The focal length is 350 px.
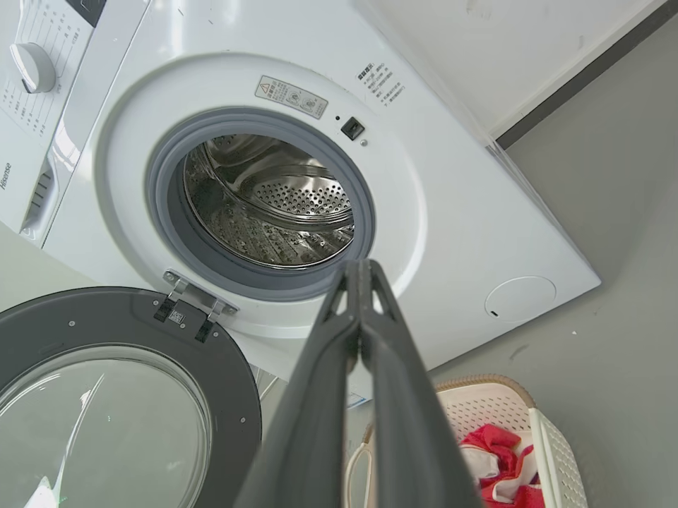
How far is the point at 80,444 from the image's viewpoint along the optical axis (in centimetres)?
48.1

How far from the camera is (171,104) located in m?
0.437

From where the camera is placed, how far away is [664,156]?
0.598 metres

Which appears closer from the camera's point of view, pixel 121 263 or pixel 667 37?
pixel 121 263

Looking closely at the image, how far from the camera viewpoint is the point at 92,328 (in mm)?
526

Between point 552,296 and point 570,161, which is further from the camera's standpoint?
point 570,161

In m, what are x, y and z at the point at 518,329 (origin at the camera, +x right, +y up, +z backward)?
(0.340, -0.145, -0.646)

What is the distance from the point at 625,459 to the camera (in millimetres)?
419

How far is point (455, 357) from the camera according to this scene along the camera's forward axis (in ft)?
2.245

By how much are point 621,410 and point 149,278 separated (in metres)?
0.763

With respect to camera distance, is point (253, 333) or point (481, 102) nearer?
point (253, 333)

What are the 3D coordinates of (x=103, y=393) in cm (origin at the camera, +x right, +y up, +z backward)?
(-34.0, -20.2, -50.9)

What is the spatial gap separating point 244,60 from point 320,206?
549mm

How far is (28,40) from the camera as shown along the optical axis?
0.403 m

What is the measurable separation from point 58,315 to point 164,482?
29.1cm

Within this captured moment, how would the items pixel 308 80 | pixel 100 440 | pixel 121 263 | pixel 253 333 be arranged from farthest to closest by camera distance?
pixel 253 333
pixel 121 263
pixel 100 440
pixel 308 80

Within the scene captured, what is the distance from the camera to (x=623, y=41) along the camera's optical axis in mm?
789

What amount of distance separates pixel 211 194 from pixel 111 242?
30.1cm

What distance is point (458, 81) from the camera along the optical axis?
887 millimetres

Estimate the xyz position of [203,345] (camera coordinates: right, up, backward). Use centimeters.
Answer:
(-23.3, -15.7, -60.7)

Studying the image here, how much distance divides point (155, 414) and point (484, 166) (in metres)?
0.593

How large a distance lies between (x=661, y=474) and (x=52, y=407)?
0.783 m

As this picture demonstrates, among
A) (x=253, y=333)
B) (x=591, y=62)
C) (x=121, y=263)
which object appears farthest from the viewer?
(x=591, y=62)
